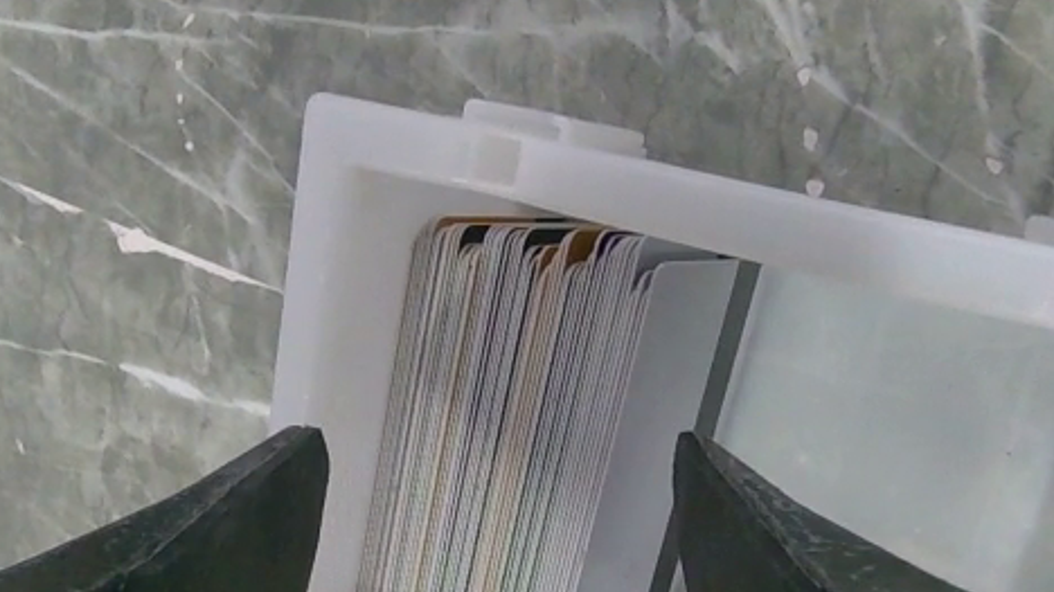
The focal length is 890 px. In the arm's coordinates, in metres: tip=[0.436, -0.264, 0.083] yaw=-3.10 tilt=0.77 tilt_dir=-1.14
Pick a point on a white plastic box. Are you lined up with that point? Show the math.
White plastic box: at (1023, 413)
Where the gripper would land, going straight down: (569, 439)
Gap right in the picture ≈ 0.082 m
Gap up in the picture ≈ -0.001 m
Picture right, in the arm's axes = (cos(yaw), sin(yaw)) = (cos(-3.10), sin(-3.10)) = (-0.999, -0.042)
Picture up, in the arm's axes = (-sin(yaw), cos(yaw)) = (0.042, -0.999)
Move = gap right × picture right + gap up × picture up = 0.082 × (-0.999, -0.042) + (-0.001) × (0.042, -0.999) = (-0.082, -0.002) m
Target = tip + move = (0.436, -0.264) + (-0.082, -0.002) = (0.354, -0.266) m
Length of the move = √((-0.082)² + (-0.002)²) = 0.082 m
Lined up (within 0.02 m)? 0.082 ≥ 0.02, so no
